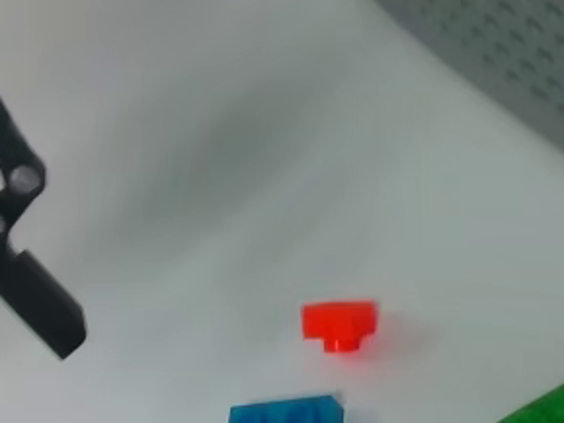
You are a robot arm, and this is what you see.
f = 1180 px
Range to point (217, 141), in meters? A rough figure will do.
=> Around 0.40 meters.
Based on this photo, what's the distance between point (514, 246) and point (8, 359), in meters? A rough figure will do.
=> I'd say 0.17 meters.
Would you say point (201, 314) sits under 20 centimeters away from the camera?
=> no
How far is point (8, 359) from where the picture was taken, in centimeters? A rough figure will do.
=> 39 centimeters.
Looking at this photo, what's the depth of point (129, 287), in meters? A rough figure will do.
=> 0.38 meters.
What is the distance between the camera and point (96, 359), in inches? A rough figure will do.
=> I'd estimate 15 inches.
